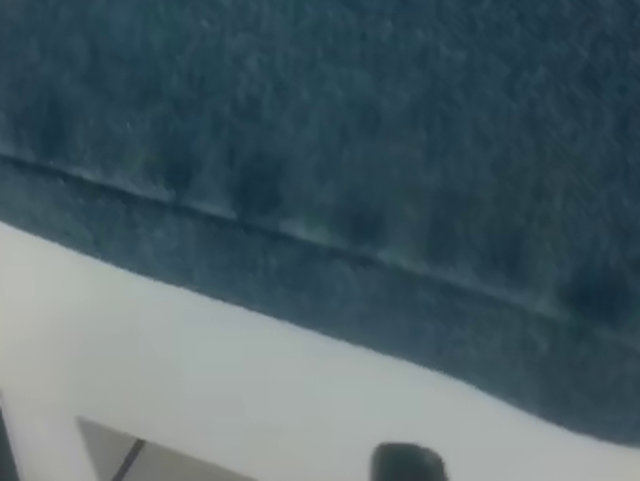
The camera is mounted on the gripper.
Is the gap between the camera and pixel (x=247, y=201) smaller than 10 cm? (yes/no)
no
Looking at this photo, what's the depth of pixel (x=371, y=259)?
~16.4 cm
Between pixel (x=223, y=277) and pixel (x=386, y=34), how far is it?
~5.3 cm
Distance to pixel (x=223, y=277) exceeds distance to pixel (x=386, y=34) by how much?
~3.4 cm
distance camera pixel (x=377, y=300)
~16.5 cm
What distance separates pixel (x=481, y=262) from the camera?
~15.3 cm
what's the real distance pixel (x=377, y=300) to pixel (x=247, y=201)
~2.5 cm
